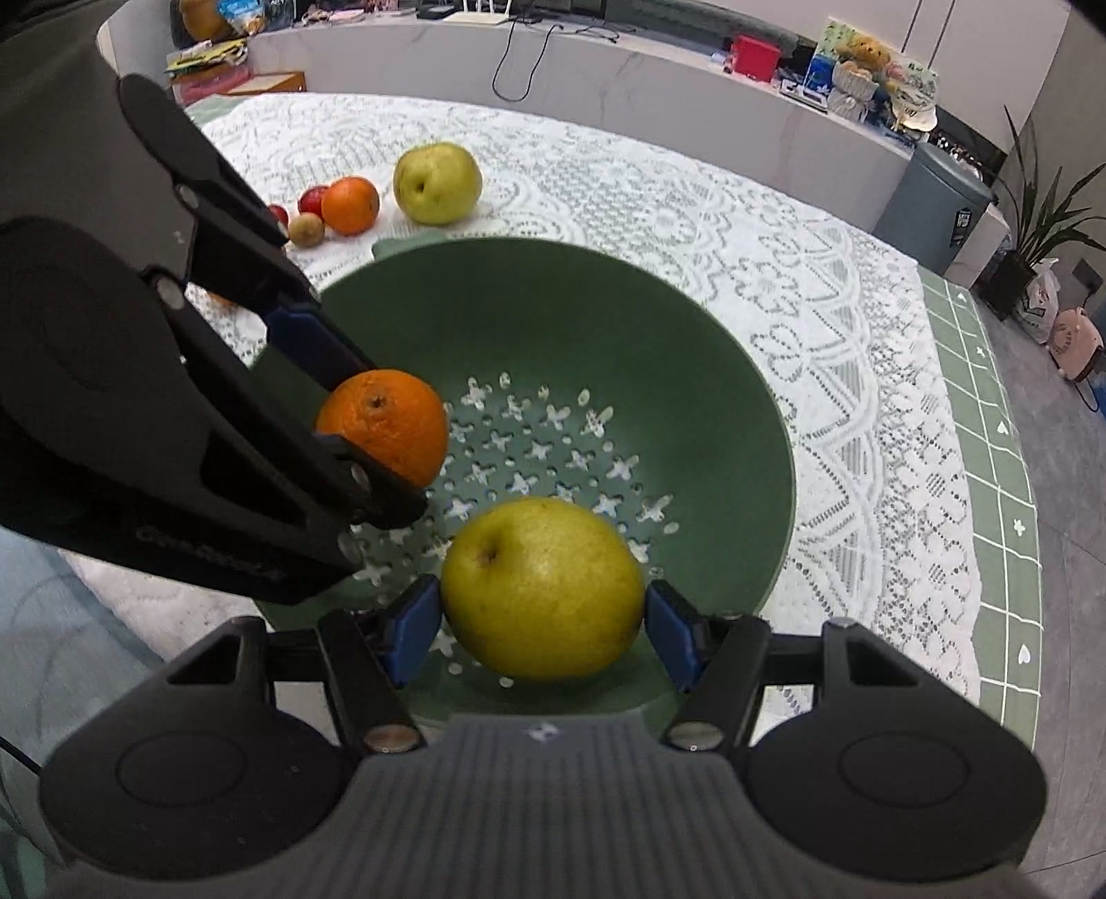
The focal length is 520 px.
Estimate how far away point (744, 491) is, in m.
0.188
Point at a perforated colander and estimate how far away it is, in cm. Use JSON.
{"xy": [585, 385], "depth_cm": 26.1}
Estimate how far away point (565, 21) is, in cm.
124.3
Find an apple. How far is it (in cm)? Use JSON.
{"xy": [543, 588], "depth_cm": 12.3}
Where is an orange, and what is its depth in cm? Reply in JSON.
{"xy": [389, 413], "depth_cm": 15.1}
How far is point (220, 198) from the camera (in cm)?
11.0
